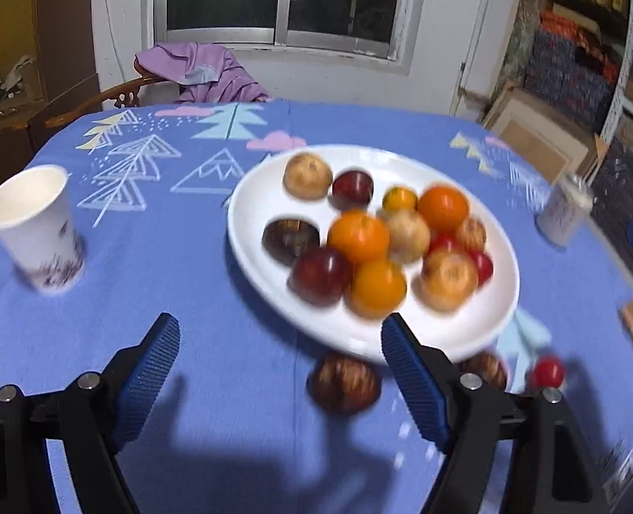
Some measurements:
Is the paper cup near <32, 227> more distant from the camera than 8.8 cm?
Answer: yes
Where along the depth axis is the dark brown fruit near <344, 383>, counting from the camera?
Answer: Approximately 16.5 cm.
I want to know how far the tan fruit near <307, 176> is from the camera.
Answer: The depth is 28.5 cm.
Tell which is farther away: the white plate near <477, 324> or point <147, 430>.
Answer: The white plate near <477, 324>.
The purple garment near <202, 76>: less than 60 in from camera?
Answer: yes
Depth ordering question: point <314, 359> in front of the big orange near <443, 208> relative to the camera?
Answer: yes
